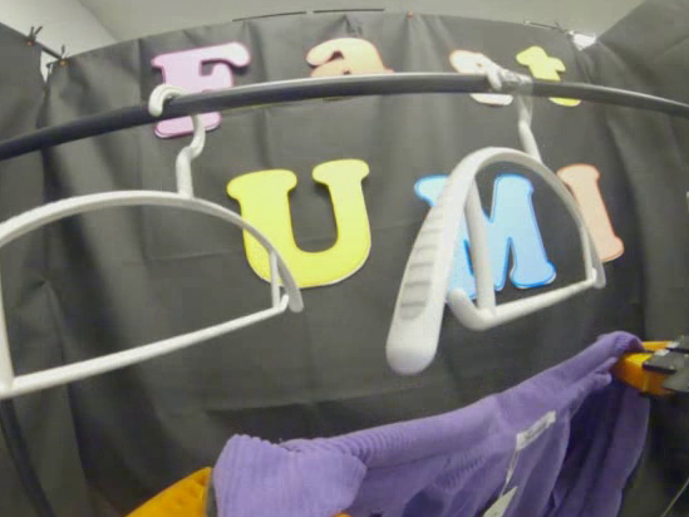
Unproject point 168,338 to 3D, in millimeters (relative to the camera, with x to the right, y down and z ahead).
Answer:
(-384, 206, 815)

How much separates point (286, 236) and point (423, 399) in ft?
1.684

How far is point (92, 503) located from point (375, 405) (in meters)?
0.786

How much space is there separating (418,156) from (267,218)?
0.411 meters

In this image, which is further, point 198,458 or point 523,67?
point 523,67

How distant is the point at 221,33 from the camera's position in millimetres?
995

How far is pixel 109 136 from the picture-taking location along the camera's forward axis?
0.866 metres

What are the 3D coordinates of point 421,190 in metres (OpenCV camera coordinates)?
(0.190, -0.181, 0.942)

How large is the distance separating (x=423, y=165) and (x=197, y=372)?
76.0 centimetres

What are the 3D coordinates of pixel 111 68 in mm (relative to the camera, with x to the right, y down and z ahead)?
(-637, -656, 911)

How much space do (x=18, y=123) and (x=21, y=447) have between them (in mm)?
992

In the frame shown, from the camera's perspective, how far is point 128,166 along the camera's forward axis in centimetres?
86.5

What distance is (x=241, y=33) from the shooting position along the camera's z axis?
39.47 inches

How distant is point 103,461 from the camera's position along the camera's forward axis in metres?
0.734

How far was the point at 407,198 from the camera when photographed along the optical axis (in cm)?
93.4

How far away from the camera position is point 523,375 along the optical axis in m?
0.857

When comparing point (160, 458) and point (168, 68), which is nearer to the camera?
point (160, 458)

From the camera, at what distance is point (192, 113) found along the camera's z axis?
0.813 feet

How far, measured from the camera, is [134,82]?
915 millimetres

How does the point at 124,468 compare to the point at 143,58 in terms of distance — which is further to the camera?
the point at 143,58

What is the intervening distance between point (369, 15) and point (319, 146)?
0.586 meters
